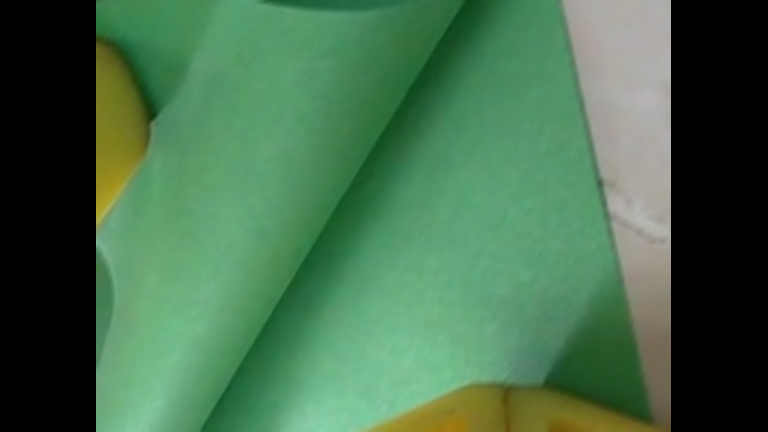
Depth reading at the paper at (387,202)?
~9.5 centimetres

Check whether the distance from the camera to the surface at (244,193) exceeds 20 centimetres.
No

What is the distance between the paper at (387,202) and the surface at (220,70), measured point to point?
~2.2 centimetres

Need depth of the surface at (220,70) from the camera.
~9.3 centimetres

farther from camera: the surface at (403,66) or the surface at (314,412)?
The surface at (314,412)

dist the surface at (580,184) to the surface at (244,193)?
~3.8 centimetres

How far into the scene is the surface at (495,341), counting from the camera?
~9.3 centimetres

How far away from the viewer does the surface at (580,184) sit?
~7.9 centimetres

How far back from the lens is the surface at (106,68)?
~9.9 centimetres

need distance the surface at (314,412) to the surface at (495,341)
~3.3 centimetres

